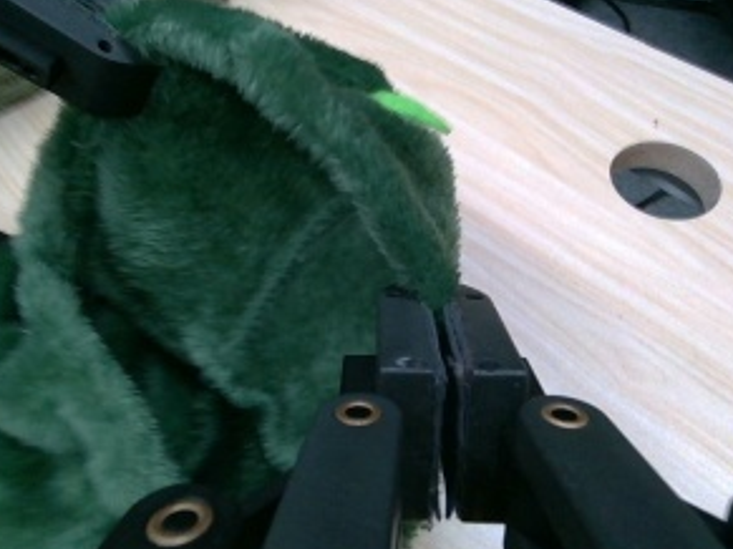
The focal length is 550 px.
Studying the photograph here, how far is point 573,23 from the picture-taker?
327 mm

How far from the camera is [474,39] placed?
0.33 meters

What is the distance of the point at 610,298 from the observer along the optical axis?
224 millimetres

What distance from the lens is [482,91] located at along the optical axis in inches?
11.77

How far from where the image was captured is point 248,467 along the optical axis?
17.8cm

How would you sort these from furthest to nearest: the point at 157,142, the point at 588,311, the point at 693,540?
1. the point at 588,311
2. the point at 157,142
3. the point at 693,540

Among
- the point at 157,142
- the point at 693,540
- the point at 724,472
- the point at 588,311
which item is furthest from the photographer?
the point at 588,311

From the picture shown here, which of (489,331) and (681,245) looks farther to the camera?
(681,245)

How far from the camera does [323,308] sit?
0.458 ft

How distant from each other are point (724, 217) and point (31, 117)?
364 mm

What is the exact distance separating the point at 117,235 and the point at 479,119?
0.660 feet

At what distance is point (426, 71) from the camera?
1.024ft

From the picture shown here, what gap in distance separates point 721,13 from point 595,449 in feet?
5.34

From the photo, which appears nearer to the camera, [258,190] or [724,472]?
[258,190]

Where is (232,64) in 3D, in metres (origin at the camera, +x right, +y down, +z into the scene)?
(-0.027, -0.043, 0.114)

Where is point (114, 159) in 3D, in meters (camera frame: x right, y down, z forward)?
(-0.064, -0.029, 0.140)

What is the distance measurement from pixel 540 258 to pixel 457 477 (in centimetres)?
17.6

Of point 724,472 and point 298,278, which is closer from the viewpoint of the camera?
point 298,278

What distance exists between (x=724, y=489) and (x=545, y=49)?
24.4 centimetres

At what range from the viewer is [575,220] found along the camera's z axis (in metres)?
0.25

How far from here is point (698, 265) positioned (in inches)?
9.04

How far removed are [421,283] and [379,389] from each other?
0.097ft

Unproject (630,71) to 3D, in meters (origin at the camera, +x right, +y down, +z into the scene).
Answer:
(0.146, -0.112, 0.300)
